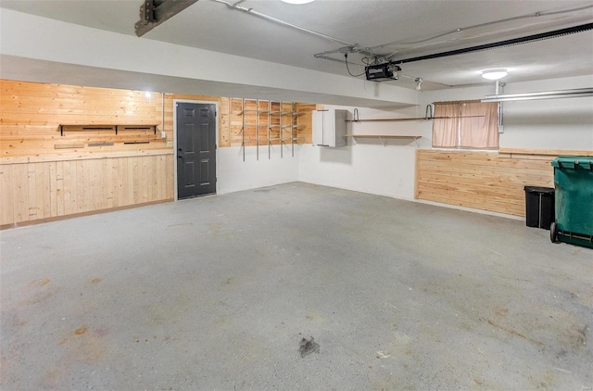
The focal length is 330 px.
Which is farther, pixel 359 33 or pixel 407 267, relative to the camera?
pixel 407 267

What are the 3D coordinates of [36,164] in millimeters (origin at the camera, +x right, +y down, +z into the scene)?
(-4026, -481, 5145)

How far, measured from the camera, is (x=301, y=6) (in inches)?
90.3

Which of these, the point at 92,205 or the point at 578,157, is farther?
the point at 92,205

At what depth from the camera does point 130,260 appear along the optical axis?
3721 millimetres

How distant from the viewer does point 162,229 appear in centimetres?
493

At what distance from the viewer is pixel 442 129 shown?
648cm

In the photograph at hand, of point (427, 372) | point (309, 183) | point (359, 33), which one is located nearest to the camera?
point (427, 372)

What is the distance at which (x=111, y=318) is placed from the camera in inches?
101

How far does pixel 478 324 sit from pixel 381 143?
18.1 feet

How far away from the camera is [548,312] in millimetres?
2672

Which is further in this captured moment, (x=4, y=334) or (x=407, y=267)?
(x=407, y=267)

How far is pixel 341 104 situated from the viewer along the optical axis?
606 centimetres

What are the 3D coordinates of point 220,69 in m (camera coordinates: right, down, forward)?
(-0.83, -1.36, 3.59)

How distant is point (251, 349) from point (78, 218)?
479 centimetres

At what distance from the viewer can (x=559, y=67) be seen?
171 inches

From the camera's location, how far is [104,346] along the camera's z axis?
2.24 metres

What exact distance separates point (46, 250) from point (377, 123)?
21.0ft

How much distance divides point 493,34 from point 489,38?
13cm

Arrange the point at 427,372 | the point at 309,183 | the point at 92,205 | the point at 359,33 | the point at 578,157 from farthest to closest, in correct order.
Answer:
the point at 309,183
the point at 92,205
the point at 578,157
the point at 359,33
the point at 427,372

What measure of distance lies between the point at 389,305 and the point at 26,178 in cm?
553

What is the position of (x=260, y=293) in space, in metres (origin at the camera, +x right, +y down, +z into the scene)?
(-0.32, 0.88, 2.99)

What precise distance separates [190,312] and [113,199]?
14.0ft
